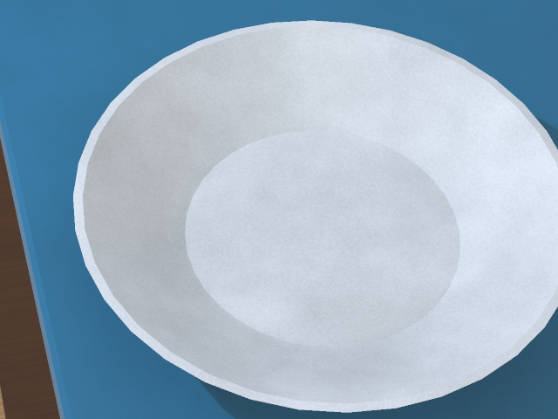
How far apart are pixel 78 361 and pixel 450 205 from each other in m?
0.137

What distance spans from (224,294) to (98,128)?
0.231 ft

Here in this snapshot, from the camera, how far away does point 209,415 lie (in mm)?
447

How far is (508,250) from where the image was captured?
18.86 inches

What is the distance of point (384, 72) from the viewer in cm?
52.2

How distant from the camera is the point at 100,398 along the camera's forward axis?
449 mm

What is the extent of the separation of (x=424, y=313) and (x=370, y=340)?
0.021m

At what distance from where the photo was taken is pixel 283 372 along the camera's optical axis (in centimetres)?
44.2

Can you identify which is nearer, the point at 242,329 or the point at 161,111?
the point at 242,329

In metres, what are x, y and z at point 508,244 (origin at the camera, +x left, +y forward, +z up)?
(-0.075, 0.481, -0.012)

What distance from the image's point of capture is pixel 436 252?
1.597 ft

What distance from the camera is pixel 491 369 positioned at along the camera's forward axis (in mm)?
435

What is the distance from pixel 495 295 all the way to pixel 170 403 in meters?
0.108

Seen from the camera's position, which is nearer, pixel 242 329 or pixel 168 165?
pixel 242 329

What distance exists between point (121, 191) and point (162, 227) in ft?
0.058

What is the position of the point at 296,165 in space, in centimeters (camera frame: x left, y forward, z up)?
(-0.6, 50.8, 1.5)

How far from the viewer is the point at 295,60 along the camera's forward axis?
0.522 m

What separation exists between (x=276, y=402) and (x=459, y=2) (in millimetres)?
212

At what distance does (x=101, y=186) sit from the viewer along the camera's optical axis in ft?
1.563

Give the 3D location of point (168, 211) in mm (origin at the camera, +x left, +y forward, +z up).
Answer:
(37, 488, -1)
